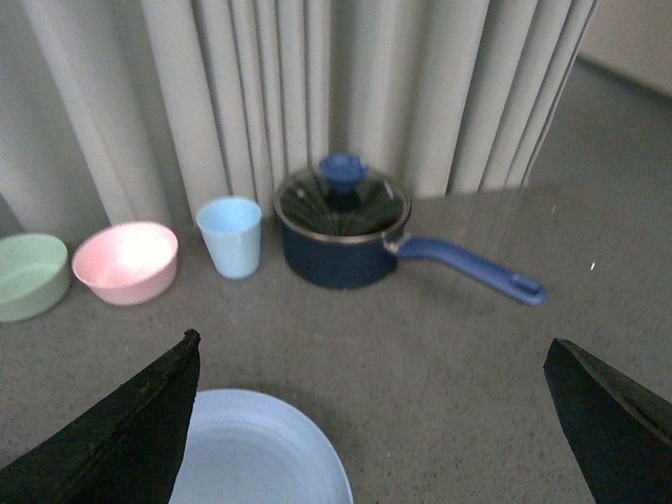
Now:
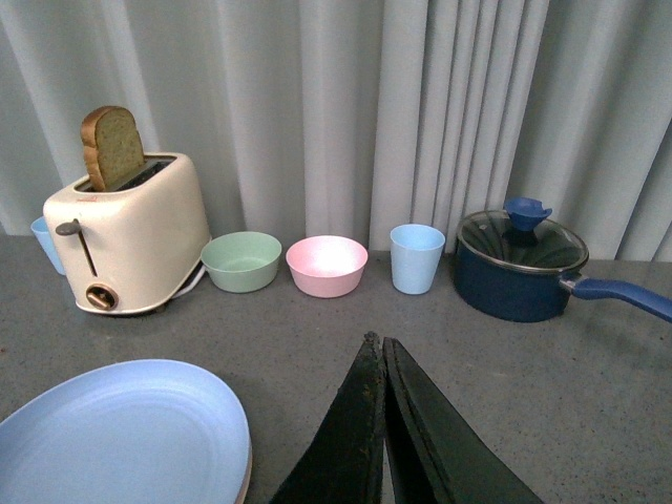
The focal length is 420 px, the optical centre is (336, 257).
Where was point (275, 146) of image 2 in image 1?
[24, 119]
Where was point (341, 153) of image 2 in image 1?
[119, 120]
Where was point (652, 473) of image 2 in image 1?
[468, 435]
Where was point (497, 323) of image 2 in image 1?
[330, 296]
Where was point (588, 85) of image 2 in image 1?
[392, 14]
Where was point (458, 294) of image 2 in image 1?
[289, 266]
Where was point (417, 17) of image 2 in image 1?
out of view
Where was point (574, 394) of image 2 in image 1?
[404, 365]
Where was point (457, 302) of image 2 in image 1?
[288, 278]
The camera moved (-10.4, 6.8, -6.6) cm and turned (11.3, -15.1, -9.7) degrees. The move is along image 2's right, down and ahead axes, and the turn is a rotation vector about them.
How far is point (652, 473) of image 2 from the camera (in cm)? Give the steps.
Same point in image 1: (468, 435)
Lens distortion: small
Corrected for the turn = (468, 435) rotated by (-11.3, 15.1, 9.7) degrees = (581, 613)
Parallax in y = 613 - 473 = 140 px
Pixels from centre = 613 - 257 = 356 px
Depth = (focal length * move down - pixels from centre * move ahead) / parallax = (420 * 6.8 - 356 * (-6.6)) / 140 = (2856 - (-2349.6)) / 140 = 5205.6 / 140 = 37.2 cm
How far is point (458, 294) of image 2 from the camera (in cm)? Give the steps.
Same point in image 1: (289, 266)
Lens distortion: small
Corrected for the turn = (289, 266) rotated by (-11.3, 15.1, 9.7) degrees = (392, 352)
Parallax in x = 392 - 458 = -66 px
Pixels from centre = 392 - 336 = 56 px
Depth = (focal length * move right - pixels from centre * move ahead) / parallax = (420 * (-10.4) - 56 * (-6.6)) / (-66) = (-4368 - (-369.6)) / (-66) = -3998.4 / (-66) = 60.6 cm
